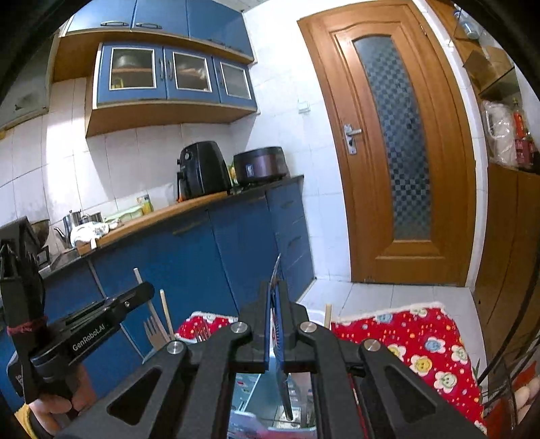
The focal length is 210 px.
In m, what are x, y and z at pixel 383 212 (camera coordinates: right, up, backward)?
(0.673, 0.133, -1.097)

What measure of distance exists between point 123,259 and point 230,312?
0.51 meters

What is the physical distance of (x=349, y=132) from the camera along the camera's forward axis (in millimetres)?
1025

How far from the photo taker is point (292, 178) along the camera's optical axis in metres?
1.21

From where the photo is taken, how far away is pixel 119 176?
33.54 inches

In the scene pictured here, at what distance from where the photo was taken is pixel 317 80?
101.1 cm

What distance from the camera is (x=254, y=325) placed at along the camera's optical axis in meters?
0.08

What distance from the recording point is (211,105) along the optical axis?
3.228 ft

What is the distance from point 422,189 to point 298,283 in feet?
3.23

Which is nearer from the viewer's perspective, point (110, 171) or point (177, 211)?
point (177, 211)

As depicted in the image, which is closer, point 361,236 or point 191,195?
point 191,195

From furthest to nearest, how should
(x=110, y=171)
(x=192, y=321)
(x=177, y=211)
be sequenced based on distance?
(x=110, y=171) > (x=177, y=211) > (x=192, y=321)

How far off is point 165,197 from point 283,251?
75.9cm

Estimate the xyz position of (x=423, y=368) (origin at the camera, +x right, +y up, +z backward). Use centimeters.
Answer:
(22.4, -19.6, -19.3)

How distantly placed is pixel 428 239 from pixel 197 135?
1.64 metres

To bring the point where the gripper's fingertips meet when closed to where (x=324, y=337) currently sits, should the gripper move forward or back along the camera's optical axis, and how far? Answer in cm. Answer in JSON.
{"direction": "back", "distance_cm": 5.9}

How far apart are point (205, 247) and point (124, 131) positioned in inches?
33.46

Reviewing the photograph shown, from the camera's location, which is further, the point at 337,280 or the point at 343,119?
the point at 337,280

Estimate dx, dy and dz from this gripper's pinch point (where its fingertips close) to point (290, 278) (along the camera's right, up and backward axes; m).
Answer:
(0.119, -0.232, -1.130)

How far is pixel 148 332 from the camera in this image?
0.19m

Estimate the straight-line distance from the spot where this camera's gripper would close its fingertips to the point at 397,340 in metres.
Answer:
0.28

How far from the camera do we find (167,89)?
28.71 inches

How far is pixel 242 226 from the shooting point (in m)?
0.92

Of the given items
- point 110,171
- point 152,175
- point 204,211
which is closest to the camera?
point 204,211

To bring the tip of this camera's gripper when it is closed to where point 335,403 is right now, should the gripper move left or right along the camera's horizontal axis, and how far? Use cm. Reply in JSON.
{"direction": "right", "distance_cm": 1.7}

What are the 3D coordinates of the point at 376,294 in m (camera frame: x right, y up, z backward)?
(0.688, -0.393, -1.187)

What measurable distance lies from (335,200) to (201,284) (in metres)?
0.96
